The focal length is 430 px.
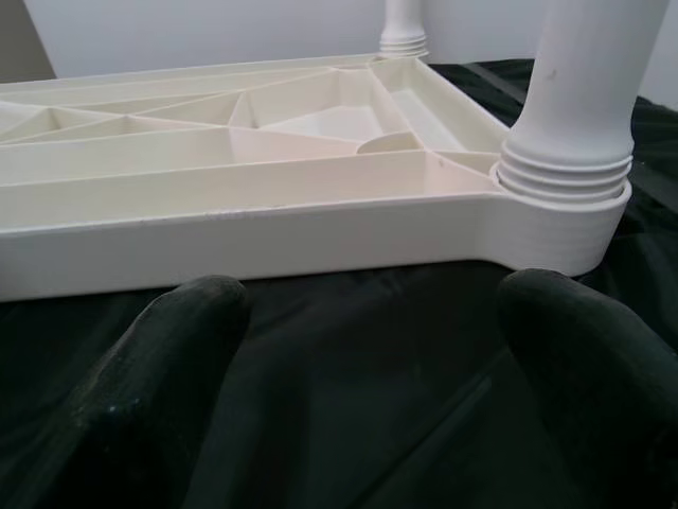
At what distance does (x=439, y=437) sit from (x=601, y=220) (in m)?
0.10

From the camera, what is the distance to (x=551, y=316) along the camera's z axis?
0.08 meters

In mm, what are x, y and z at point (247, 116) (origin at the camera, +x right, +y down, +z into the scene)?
(-70, -101, 327)

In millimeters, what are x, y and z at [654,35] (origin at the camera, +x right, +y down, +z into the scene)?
(102, -69, 139)

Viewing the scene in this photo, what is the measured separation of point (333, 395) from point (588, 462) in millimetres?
77

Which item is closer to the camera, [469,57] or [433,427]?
[433,427]

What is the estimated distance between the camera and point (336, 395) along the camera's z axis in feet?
0.44

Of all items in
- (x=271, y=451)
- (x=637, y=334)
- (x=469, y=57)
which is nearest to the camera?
(x=637, y=334)

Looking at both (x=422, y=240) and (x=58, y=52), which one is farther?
(x=58, y=52)

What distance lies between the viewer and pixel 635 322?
0.224 ft

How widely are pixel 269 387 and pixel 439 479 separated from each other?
0.06 meters

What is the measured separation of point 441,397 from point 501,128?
0.499 ft

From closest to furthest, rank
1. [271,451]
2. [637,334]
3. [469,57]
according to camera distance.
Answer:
[637,334] < [271,451] < [469,57]

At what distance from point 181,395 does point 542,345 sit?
6.6 centimetres

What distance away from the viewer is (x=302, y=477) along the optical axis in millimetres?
112

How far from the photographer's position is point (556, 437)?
0.08m

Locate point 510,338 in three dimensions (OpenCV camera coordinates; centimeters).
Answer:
(3.9, 2.0, 9.7)

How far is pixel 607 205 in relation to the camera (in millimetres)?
157

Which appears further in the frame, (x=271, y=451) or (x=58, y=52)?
(x=58, y=52)

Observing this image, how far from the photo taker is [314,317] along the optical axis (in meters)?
0.16

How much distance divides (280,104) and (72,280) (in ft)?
0.75

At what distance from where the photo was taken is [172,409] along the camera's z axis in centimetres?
6.3

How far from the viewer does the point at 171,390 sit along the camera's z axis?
0.206 feet
